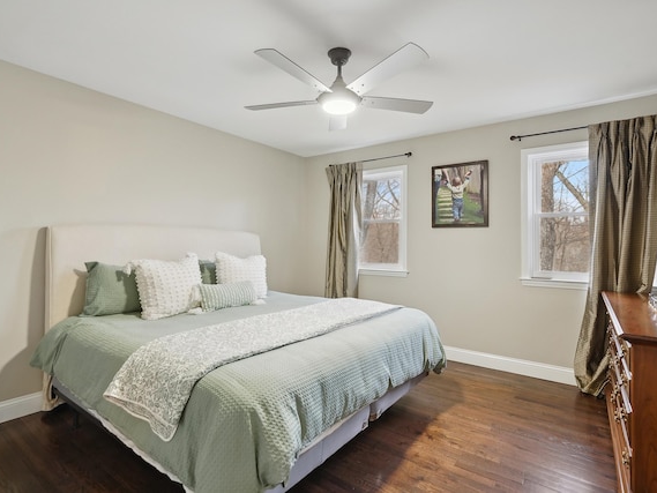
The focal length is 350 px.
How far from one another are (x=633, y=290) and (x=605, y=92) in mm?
1582

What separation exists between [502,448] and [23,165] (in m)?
3.75

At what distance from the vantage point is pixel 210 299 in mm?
2820

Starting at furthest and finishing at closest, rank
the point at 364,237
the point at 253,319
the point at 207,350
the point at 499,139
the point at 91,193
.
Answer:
the point at 364,237
the point at 499,139
the point at 91,193
the point at 253,319
the point at 207,350

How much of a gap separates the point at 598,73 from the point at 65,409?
464 centimetres

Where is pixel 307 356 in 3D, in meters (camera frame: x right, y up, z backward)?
(-0.10, -0.55, -1.76)

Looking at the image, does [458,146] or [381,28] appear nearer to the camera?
[381,28]

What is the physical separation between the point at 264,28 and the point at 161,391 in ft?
6.53

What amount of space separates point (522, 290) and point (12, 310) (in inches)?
165

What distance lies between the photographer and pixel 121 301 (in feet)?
8.76

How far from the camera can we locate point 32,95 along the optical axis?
2608mm

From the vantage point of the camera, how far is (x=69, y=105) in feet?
9.12

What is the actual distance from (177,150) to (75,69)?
1029 millimetres

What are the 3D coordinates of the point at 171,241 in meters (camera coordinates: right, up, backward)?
(-1.46, 0.04, -3.30)

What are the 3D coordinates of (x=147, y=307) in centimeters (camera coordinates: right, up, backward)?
(-132, -45, -260)

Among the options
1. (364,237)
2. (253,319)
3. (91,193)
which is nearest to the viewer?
(253,319)

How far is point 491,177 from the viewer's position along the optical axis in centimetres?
348

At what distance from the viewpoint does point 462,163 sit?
365 cm

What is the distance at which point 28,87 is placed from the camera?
8.49 ft

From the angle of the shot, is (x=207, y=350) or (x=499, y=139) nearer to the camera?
(x=207, y=350)

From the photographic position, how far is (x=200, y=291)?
112 inches

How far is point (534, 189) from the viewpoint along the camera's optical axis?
3.32 meters

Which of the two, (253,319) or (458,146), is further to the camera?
(458,146)
